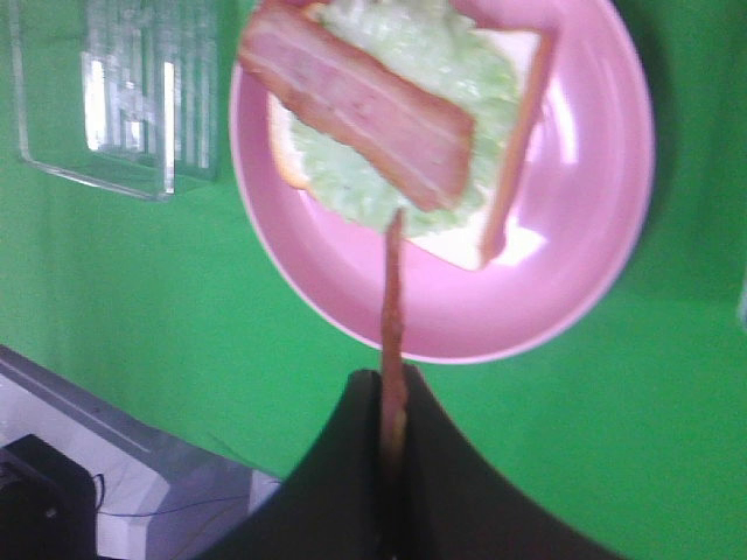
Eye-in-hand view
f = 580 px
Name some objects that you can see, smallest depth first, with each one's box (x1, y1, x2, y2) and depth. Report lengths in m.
1. green lettuce leaf: [292, 0, 519, 237], 0.258 m
2. bacon slice: [238, 0, 474, 211], 0.266 m
3. pink plate: [230, 0, 654, 363], 0.268 m
4. bread slice: [268, 29, 551, 271], 0.270 m
5. clear plastic container: [8, 0, 218, 201], 0.391 m

